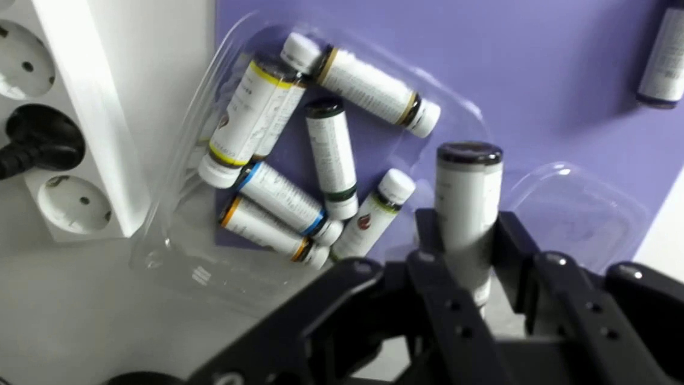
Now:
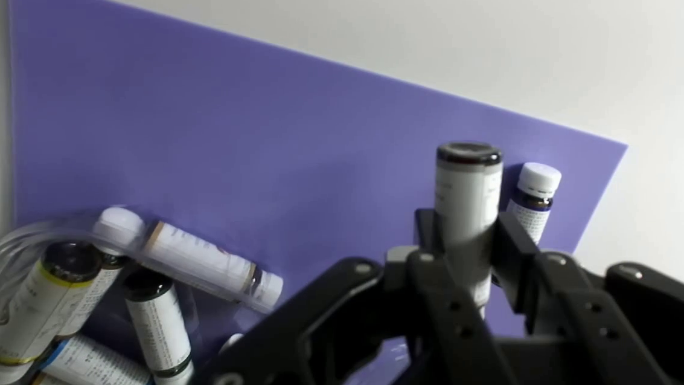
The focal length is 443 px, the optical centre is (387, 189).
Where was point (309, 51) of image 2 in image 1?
out of view
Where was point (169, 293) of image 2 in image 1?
[343, 115]
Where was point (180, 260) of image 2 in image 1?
[355, 76]
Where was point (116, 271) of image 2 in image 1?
[301, 91]
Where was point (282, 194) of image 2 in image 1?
[438, 18]
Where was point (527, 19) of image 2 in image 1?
out of view
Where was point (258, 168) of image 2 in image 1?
out of view
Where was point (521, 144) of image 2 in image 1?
out of view
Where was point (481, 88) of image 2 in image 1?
out of view
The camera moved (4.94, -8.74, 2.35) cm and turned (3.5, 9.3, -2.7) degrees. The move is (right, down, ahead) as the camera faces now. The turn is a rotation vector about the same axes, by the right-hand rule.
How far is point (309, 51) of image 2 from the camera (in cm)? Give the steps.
In image 1: out of view, so can't triangulate
Depth ~ 21.6 cm
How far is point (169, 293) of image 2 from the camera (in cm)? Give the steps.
In image 1: (343, 115)
Lens distortion: small
Corrected for the turn = (343, 115) rotated by (-3.5, -9.3, 2.7) degrees = (272, 137)
Shift in y = 137 - 293 = -156 px
Pixels from centre = 137 - 189 = -52 px
Depth = (focal length * move down - pixels from centre * move ahead) / shift = (443 * (-8.74) - (-52) * 2.35) / (-156) = (-3871.82 - (-122.2)) / (-156) = -3749.62 / (-156) = 24.0 cm
